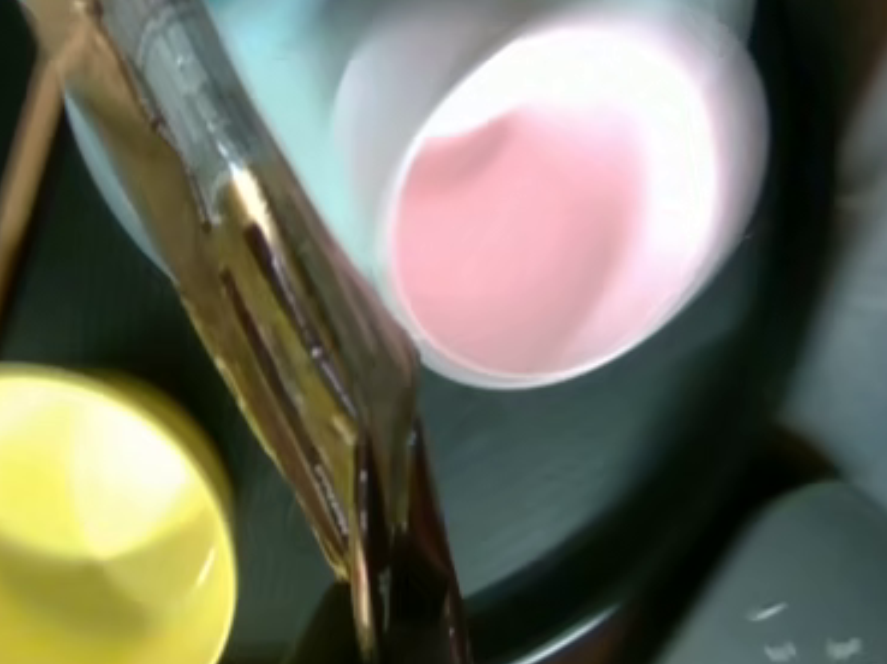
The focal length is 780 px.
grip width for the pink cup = 4.7 inches
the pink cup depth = 9.1 inches
